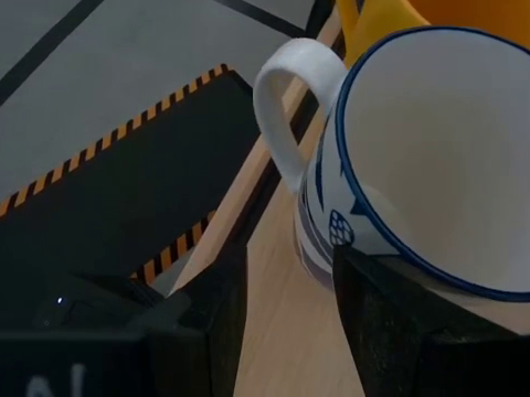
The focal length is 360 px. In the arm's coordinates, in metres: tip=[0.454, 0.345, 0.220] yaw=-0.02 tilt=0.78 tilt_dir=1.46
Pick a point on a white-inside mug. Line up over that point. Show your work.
White-inside mug: at (456, 176)
Spot straight below the gripper: (254, 328)
Error right in the image ≈ 0.058 m
Error up in the image ≈ 0.032 m
Image right, in the arm's axes = (cos(yaw), sin(yaw)) = (cos(-0.02), sin(-0.02)) = (1.000, -0.020)
Image up, in the arm's axes = (-sin(yaw), cos(yaw)) = (0.020, 1.000)
Move = error right · image right + error up · image up = 0.058 · (1.000, -0.020) + 0.032 · (0.020, 1.000) = (0.059, 0.031) m
Goal = tip + move = (0.454, 0.345) + (0.059, 0.031) = (0.513, 0.376) m
Length of the move = √(0.059² + 0.031²) = 0.067 m
Lined up before the move (within 0.02 m)? 0.067 ≥ 0.02, so no
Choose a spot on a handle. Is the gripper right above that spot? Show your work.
Handle: at (304, 58)
Spot straight below the gripper: (254, 328)
Error right in the image ≈ 0.002 m
Error up in the image ≈ 0.065 m
Image right, in the arm's axes = (cos(yaw), sin(yaw)) = (cos(-0.02), sin(-0.02)) = (1.000, -0.020)
Image up, in the arm's axes = (-sin(yaw), cos(yaw)) = (0.020, 1.000)
Move = error right · image right + error up · image up = 0.002 · (1.000, -0.020) + 0.065 · (0.020, 1.000) = (0.003, 0.065) m
Goal = tip + move = (0.454, 0.345) + (0.003, 0.065) = (0.457, 0.410) m
Length of the move = √(0.003² + 0.065²) = 0.065 m
Lined up (within 0.02 m)? 0.065 ≥ 0.02, so no
